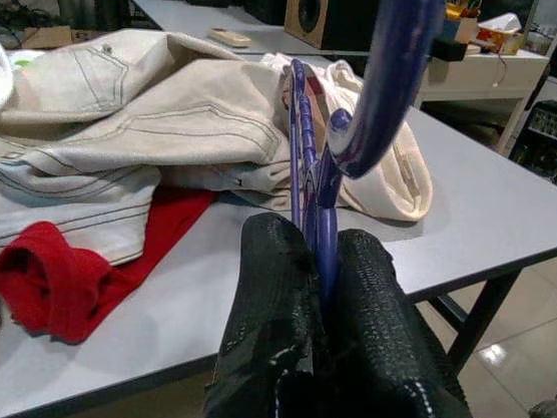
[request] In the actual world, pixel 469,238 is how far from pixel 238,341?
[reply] approx. 389 millimetres
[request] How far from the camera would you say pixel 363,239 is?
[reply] approx. 82 millimetres
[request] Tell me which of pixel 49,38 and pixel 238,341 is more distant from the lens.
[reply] pixel 49,38
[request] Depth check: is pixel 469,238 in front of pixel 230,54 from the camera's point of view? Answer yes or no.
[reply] yes
